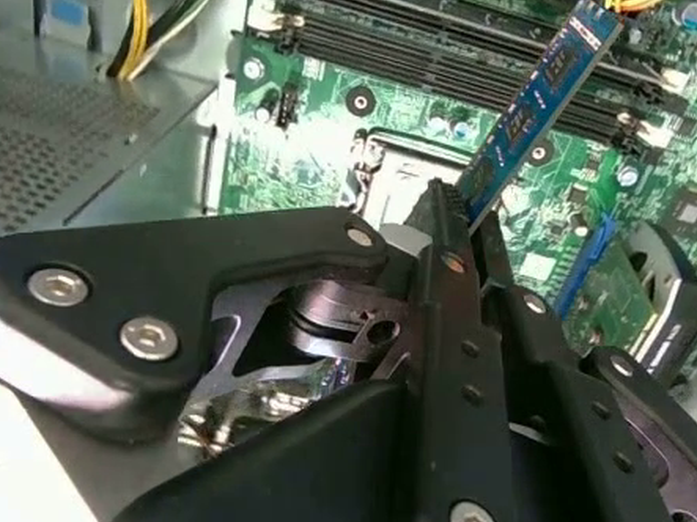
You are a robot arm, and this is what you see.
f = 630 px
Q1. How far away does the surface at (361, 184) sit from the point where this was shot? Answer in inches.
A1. It's roughly 10.4 in from the lens.

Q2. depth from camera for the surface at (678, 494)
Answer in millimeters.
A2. Its depth is about 99 mm.

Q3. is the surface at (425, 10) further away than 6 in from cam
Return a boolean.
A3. True

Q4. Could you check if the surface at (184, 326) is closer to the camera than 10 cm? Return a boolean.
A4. True

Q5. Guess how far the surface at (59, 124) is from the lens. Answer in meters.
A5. Roughly 0.202 m.

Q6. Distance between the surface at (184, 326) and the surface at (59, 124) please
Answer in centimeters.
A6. It's about 14.9 cm.

